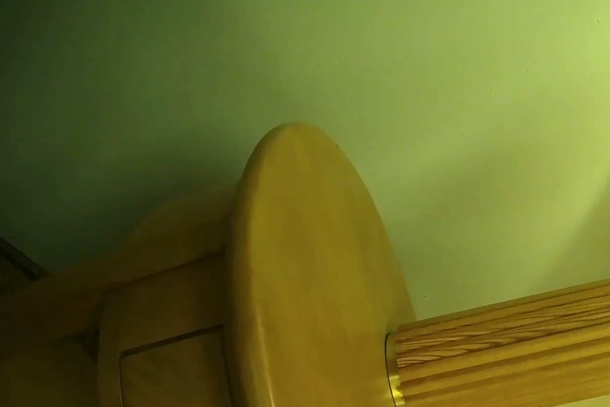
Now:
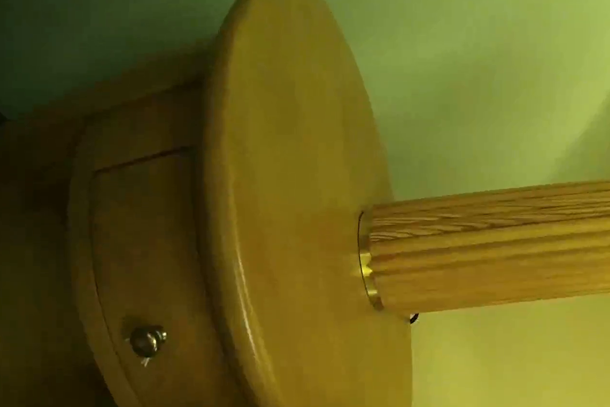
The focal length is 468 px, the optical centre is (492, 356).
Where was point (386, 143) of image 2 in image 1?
[398, 246]
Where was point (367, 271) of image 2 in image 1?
[398, 393]
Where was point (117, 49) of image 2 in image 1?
[126, 181]
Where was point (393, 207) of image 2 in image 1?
[418, 328]
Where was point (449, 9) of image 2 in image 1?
[448, 121]
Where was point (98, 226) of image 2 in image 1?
[134, 405]
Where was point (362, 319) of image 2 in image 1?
out of view
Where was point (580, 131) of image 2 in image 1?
[585, 213]
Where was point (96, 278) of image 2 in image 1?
out of view
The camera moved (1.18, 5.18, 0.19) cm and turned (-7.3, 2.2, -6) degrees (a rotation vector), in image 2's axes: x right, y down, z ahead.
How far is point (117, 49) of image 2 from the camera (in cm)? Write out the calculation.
Match in image 1: (126, 181)
Lens distortion: too large to triangulate
Estimated depth ≈ 51.6 cm
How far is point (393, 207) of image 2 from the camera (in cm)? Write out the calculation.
Match in image 1: (418, 328)
Lens distortion: small
With the camera's turn undone = (418, 328) rotated by (7.3, -2.2, 6) degrees = (405, 258)
Shift in y = 258 − 207 = 51 px
Pixels from centre = 258 − 356 = -98 px
Depth = (focal length × move down − pixels from centre × move ahead) / shift = (468 × 5.18 − (-98) × 0.19) / 51 = (2424.24 − (-18.62)) / 51 = 2442.86 / 51 = 47.9 cm
